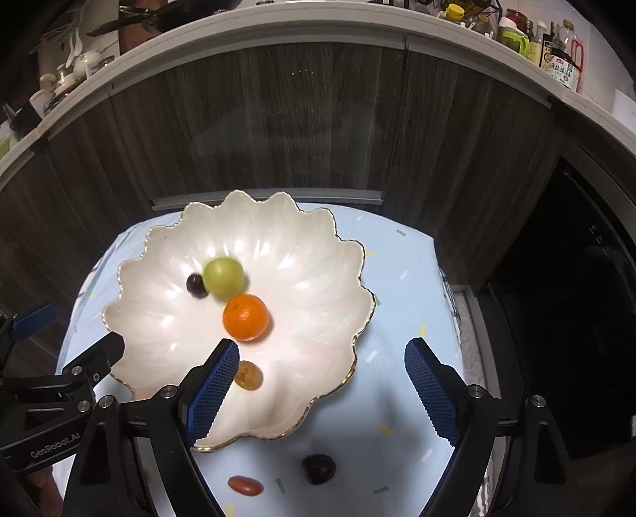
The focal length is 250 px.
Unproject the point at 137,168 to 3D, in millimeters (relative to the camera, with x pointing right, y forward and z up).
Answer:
(-445, 429, 255)

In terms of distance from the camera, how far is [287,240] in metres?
0.296

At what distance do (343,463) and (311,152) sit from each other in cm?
48.8

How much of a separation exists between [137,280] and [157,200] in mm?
395

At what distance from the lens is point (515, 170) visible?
0.403m

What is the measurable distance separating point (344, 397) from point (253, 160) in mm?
452

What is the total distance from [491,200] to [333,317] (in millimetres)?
528

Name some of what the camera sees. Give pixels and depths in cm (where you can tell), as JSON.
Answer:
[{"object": "dark plum", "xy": [195, 284], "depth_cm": 26.1}, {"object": "cloth", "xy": [405, 278], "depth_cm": 29.3}, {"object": "small red fruit", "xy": [245, 486]}, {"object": "white scalloped bowl", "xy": [318, 358], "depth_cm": 22.0}, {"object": "orange mandarin", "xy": [245, 317], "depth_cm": 22.3}, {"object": "small yellow-brown fruit", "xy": [249, 375], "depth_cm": 20.1}]

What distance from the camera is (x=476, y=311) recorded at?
2.404 ft

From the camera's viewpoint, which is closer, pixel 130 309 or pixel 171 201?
pixel 130 309

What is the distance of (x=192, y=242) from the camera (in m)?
0.291

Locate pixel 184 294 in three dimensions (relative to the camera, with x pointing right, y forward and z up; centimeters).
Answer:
(-17.4, 27.6, -2.6)

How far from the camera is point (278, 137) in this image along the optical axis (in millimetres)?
412

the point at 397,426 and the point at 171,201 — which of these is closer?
the point at 397,426

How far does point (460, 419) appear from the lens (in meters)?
0.060

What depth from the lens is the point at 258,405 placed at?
0.195 metres

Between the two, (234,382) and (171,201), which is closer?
(234,382)

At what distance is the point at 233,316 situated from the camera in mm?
225
